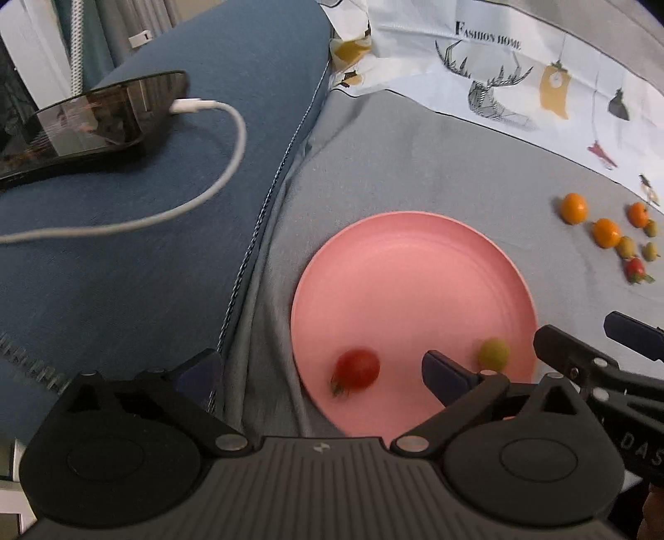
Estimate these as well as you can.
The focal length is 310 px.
> Not the length, the width: how wide is the tomato?
33 mm
> How far is the pillow at (x=145, y=270) located from the tomato at (x=357, y=370)?
142 mm
> Find the depth of the tomato.
197 mm
